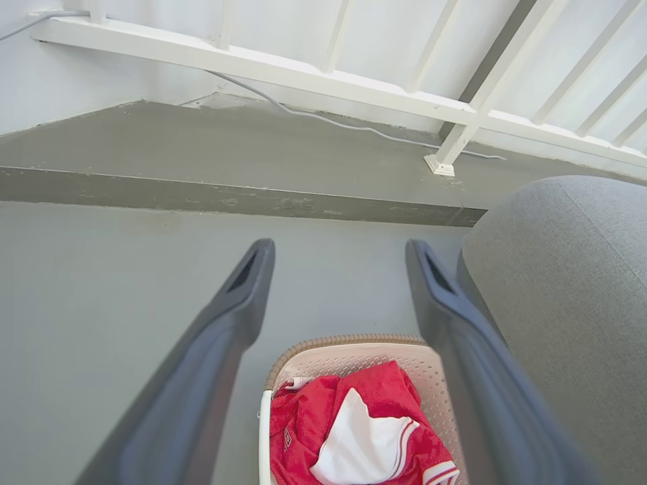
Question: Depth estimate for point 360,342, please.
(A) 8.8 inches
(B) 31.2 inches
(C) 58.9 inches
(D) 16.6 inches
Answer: D

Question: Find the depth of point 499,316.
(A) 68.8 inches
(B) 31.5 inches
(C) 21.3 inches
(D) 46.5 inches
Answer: C

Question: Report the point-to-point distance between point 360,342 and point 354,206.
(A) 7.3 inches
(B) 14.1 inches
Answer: B

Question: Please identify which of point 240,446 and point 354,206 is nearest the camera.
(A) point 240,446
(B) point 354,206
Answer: A

